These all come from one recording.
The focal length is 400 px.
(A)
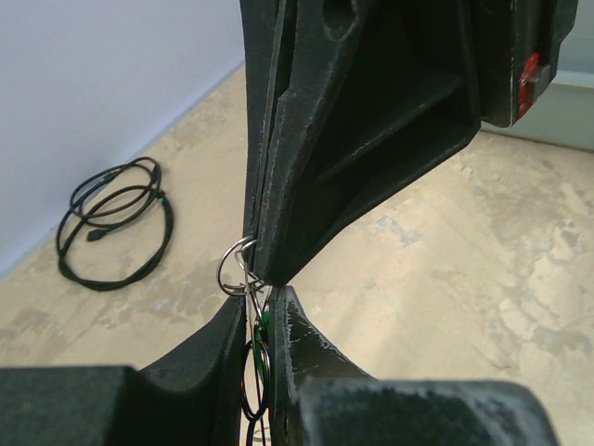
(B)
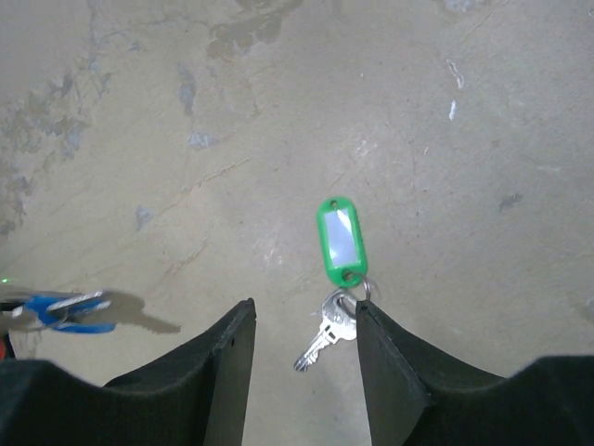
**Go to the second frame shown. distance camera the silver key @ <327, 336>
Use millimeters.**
214 millimetres

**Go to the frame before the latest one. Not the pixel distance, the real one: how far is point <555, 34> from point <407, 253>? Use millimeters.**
378 millimetres

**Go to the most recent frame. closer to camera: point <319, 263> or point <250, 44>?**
point <319, 263>

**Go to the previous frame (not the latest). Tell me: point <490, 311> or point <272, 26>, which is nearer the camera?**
point <272, 26>

